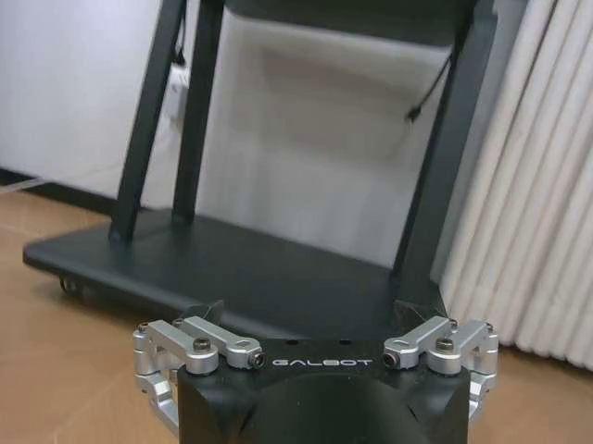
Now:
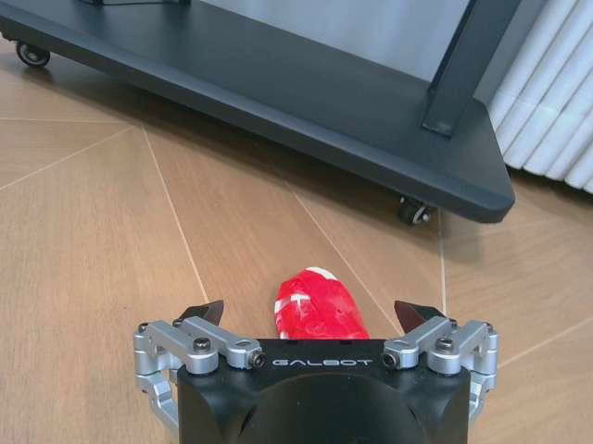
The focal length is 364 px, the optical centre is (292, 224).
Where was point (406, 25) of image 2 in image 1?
[363, 225]
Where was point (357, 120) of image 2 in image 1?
[337, 327]
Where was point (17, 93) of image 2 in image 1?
[56, 321]
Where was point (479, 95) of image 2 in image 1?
[433, 276]
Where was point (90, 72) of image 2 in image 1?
[111, 289]
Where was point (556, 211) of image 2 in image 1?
[516, 376]
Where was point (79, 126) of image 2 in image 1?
[108, 348]
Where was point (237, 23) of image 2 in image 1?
[230, 234]
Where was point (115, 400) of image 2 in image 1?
out of view
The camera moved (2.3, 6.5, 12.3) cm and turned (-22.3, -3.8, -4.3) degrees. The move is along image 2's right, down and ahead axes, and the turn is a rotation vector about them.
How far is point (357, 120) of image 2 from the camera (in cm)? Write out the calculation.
Same point in image 1: (337, 327)
Lens distortion: small
Corrected for the turn = (337, 327) rotated by (22.3, 3.8, 4.3) degrees = (358, 187)
Parallax in y = 187 - 120 = 67 px
Pixels from centre = 187 - 224 = -37 px
Depth = (focal length * move down - pixels from centre * move ahead) / parallax = (364 * 6.5 - (-37) * 12.3) / 67 = (2366 - (-455.1)) / 67 = 2821.1 / 67 = 42.1 cm
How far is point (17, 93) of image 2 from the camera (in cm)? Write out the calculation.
Same point in image 1: (56, 321)
Lens distortion: small
Corrected for the turn = (56, 321) rotated by (22.3, 3.8, 4.3) degrees = (92, 160)
Parallax in x = 92 - 17 = 75 px
Pixels from centre = 92 - 292 = -200 px
Depth = (focal length * move right - pixels from centre * move ahead) / parallax = (364 * 2.3 - (-200) * 12.3) / 75 = (837.2 - (-2460)) / 75 = 3297.2 / 75 = 44.0 cm
